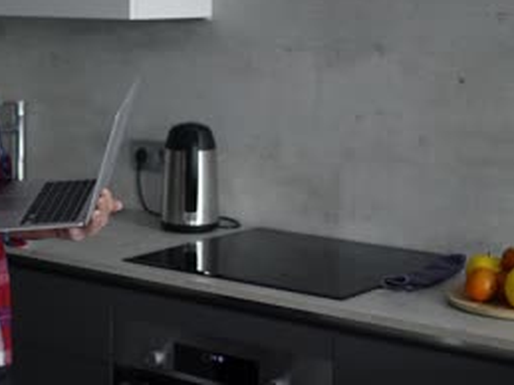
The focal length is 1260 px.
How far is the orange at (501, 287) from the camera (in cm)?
251.6
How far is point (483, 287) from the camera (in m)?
2.49
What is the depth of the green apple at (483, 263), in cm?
256.2
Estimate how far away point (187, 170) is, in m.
3.27
